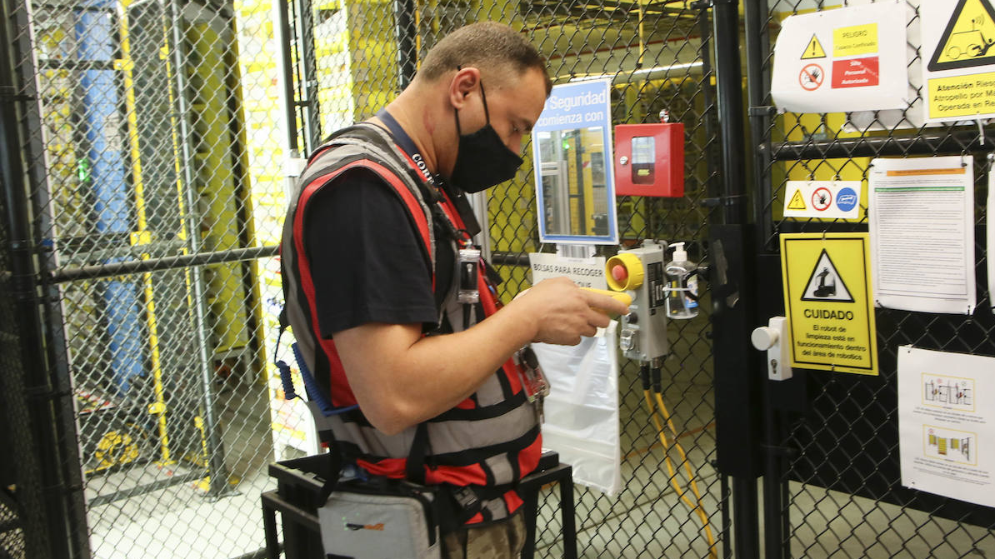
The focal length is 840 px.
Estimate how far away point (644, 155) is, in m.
2.256
